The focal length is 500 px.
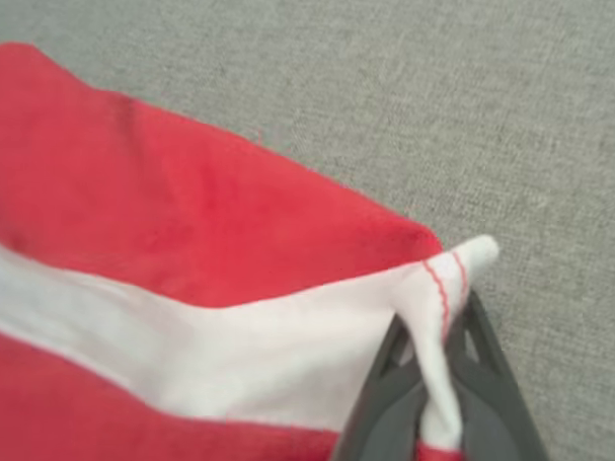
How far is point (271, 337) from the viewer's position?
12.2cm

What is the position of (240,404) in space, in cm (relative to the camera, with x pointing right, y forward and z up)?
(-1.5, 11.8, -4.0)

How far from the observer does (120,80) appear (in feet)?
0.636

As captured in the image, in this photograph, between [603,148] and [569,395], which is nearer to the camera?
[569,395]

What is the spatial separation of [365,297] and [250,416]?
3.7 centimetres

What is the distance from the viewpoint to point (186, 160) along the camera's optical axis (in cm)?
15.6

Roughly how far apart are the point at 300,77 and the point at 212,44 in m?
0.041

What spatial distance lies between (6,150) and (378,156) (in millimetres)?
119

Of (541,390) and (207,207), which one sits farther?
(207,207)

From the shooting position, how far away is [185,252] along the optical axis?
0.472ft

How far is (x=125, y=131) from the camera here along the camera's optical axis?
170 millimetres

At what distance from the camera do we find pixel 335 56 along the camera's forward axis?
0.169 m

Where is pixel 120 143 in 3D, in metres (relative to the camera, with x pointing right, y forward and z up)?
(-0.055, 0.168, 0.026)

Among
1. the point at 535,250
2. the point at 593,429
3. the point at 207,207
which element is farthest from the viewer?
the point at 207,207

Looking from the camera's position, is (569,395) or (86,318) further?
(86,318)

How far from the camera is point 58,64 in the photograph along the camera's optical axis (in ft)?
0.692

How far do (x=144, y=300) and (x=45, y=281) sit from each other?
28mm

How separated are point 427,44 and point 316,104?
4.1 cm

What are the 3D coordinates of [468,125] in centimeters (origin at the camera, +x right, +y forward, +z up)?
(4.5, 13.8, 3.0)

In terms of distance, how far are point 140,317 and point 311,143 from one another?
0.217 feet

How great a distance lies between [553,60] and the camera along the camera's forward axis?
14.1 centimetres

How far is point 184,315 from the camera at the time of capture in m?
0.135

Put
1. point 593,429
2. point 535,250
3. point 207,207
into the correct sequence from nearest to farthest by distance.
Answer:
point 593,429, point 535,250, point 207,207
